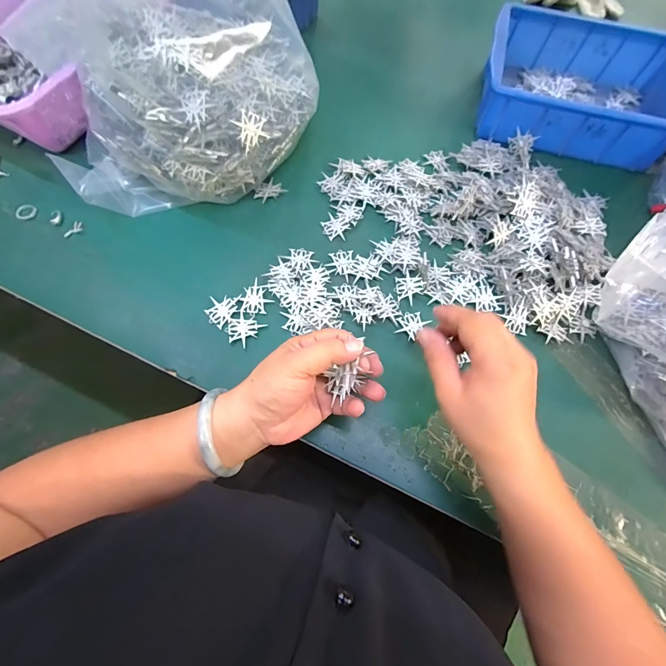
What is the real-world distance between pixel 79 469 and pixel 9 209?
34.0cm

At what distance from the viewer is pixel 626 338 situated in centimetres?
34.7

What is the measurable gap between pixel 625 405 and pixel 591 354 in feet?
0.184

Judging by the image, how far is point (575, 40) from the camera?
18.58 inches

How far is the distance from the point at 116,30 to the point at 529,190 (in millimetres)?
462

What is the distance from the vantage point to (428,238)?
40.5 centimetres

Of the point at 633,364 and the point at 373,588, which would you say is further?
the point at 633,364

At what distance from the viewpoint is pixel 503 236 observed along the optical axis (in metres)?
0.391

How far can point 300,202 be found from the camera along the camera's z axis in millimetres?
422

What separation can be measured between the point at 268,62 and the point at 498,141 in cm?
29.9

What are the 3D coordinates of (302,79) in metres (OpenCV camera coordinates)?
(-0.034, -0.284, 0.391)

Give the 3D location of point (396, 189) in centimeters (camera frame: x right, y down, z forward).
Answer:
(7.7, -17.3, 42.1)

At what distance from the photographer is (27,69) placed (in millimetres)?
459

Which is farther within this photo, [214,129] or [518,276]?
[518,276]

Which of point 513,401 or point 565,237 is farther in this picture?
point 565,237

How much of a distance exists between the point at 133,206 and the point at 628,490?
584 mm

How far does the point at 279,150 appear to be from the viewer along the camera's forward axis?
40.3 centimetres

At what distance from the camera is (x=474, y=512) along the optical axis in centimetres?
31.1

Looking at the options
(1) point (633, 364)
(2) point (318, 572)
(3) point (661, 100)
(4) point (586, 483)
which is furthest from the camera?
(3) point (661, 100)

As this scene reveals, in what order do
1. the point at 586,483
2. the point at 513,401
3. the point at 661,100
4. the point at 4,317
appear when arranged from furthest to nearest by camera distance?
the point at 4,317
the point at 661,100
the point at 586,483
the point at 513,401

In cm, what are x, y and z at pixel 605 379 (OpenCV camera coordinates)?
(27.9, 4.7, 35.7)

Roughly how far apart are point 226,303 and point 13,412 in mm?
1074

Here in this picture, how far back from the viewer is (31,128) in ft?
1.241
